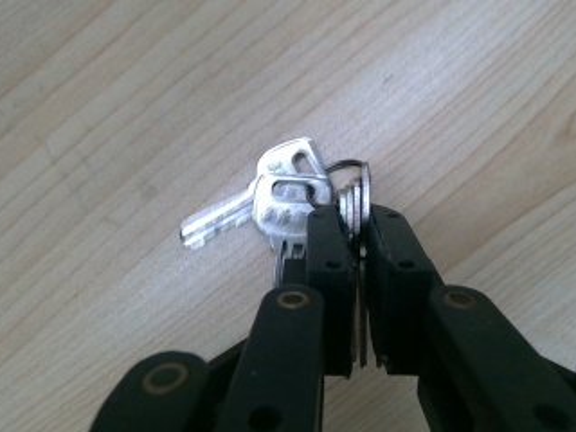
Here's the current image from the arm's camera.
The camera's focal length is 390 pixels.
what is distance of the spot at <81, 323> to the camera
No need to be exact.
13cm

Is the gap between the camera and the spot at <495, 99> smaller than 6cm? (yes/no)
No

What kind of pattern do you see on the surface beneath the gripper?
It has a light wood-grain pattern with streaks running diagonally.

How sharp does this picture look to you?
Slightly soft and grainy

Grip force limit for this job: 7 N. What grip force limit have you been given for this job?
The grip force limit for this job is 7 N.

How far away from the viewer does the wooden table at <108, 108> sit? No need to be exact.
14cm

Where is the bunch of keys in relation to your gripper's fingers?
Partly between the fingertips, partly to their left

